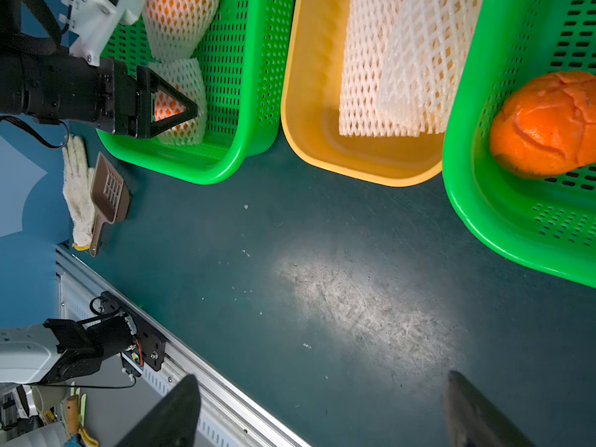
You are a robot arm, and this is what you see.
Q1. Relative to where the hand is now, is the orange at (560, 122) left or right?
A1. Right.

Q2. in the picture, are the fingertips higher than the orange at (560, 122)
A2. No.

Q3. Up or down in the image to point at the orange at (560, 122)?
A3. Up.

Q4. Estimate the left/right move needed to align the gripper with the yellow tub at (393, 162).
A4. 0.076 m to the right.

